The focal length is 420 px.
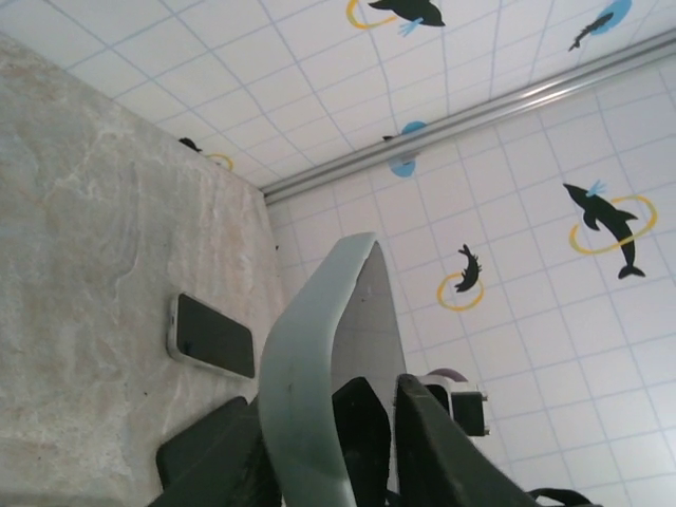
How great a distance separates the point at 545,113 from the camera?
2.382 ft

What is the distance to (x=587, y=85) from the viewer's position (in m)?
0.69

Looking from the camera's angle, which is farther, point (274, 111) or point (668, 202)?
point (668, 202)

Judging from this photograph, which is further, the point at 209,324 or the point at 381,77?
the point at 381,77

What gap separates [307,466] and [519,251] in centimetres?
72.6

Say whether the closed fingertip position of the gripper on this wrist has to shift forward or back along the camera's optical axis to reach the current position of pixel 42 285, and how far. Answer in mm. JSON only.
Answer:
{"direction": "forward", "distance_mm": 210}

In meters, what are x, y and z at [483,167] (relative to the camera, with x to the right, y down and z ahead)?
(0.265, -0.159, 0.747)

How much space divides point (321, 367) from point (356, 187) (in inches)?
29.89

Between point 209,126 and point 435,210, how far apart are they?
0.42m

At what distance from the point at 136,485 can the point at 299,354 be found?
346 mm

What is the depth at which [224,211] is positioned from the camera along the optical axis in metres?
0.62

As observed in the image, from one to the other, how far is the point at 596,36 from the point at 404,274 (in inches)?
18.82

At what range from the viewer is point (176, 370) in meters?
0.41

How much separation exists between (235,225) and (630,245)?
25.05 inches

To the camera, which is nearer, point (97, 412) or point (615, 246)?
point (97, 412)

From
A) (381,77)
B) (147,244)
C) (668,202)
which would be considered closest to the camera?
(147,244)

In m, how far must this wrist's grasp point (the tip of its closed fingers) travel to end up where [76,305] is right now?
0.31

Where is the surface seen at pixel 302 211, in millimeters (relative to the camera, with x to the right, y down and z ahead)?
(-69, -88, 835)

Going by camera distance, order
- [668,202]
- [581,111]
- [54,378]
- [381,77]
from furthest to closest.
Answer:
1. [581,111]
2. [668,202]
3. [381,77]
4. [54,378]

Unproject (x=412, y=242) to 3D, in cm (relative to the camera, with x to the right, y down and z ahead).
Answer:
(14.0, -2.4, 76.8)

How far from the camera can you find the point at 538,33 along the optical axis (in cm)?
57.6

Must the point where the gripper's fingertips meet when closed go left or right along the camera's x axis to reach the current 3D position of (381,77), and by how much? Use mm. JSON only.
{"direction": "right", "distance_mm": 62}

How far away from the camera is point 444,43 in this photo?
545 mm

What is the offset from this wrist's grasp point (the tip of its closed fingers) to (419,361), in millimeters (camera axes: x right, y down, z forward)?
(147, 157, 644)

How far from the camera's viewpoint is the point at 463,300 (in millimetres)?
731

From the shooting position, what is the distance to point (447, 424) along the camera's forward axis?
0.227ft

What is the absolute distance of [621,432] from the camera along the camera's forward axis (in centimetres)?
64.3
